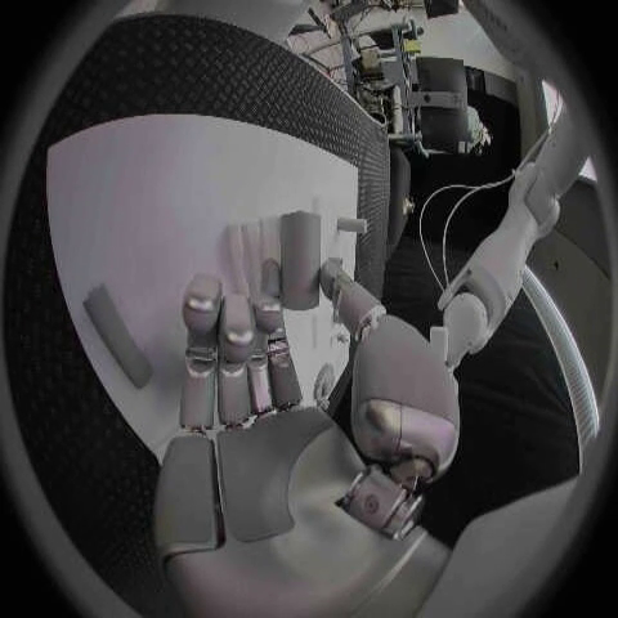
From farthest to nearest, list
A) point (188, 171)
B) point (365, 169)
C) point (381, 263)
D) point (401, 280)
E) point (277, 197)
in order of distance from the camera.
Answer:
point (401, 280)
point (381, 263)
point (365, 169)
point (277, 197)
point (188, 171)

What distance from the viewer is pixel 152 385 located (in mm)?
84

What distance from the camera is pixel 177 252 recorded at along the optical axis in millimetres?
87

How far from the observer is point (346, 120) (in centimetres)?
22.3

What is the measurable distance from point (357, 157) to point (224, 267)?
306mm

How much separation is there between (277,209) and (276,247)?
0.093ft

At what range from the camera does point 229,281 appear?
123 mm

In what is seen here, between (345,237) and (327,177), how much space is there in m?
0.09

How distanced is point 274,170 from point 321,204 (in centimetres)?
8.2

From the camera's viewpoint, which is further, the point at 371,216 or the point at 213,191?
the point at 371,216

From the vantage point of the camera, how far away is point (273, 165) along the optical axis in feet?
0.43

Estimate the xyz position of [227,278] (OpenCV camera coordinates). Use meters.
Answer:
(-0.057, -0.018, 0.121)

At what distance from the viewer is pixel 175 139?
0.07m

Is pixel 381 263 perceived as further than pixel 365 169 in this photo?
Yes

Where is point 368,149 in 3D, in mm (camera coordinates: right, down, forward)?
(147, -290, 320)

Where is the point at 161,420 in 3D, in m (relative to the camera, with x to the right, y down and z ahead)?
(-0.102, 0.064, 0.090)

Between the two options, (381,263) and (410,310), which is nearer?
(381,263)

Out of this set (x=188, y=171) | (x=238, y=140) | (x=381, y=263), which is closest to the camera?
(x=188, y=171)

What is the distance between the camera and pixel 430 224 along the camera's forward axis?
193.5 cm

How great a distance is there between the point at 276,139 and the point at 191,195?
87 mm

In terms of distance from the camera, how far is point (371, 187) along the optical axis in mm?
371

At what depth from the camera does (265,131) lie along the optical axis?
0.12m

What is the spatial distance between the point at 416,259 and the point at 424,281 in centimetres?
39.0
